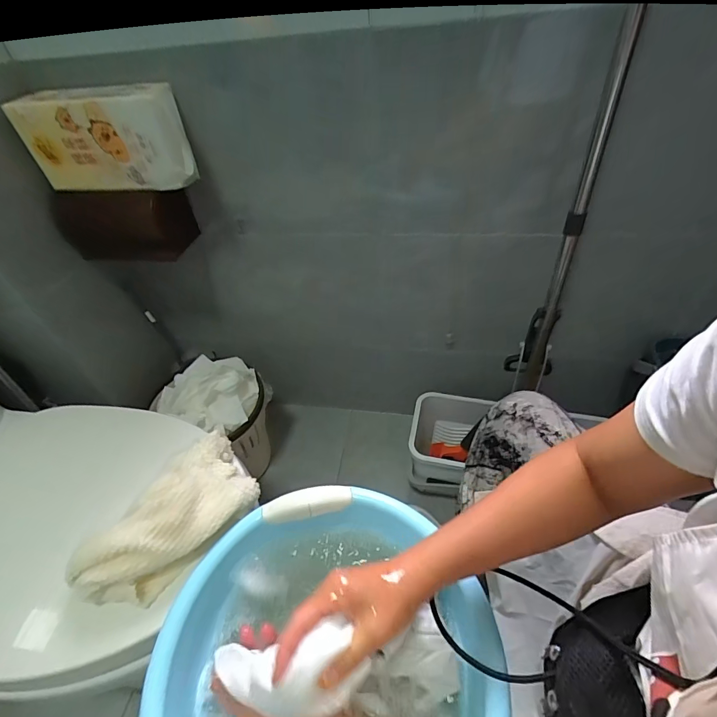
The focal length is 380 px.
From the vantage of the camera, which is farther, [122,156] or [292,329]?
[292,329]

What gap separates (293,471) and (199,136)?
91.4 cm

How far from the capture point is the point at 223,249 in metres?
0.853

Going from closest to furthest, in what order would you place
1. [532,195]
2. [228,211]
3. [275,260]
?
[228,211], [275,260], [532,195]

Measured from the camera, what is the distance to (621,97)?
1.537 ft

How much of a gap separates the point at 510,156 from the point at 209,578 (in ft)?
3.083

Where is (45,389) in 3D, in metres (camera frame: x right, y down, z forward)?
(-0.689, 0.067, 0.847)

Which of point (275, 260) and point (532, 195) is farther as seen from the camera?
point (532, 195)

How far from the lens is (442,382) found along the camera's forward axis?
1.073 meters

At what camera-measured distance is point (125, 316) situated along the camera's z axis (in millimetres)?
858

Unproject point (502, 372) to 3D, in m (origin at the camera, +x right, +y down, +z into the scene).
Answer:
(0.389, 0.038, 1.040)

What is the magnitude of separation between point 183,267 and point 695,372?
0.932 m

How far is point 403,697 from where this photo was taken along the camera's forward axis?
0.402m

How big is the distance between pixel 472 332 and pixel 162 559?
29.86 inches

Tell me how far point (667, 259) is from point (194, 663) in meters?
0.903

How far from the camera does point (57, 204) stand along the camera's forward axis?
0.680 meters

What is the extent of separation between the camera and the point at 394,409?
1.162 meters

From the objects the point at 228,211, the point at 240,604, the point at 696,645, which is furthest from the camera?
the point at 228,211

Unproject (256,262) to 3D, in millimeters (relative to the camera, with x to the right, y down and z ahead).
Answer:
(-231, -218, 875)

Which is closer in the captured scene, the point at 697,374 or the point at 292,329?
the point at 697,374

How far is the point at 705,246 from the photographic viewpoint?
2.075 ft

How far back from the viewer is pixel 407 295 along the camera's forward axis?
848 mm

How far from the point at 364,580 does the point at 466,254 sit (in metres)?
0.593
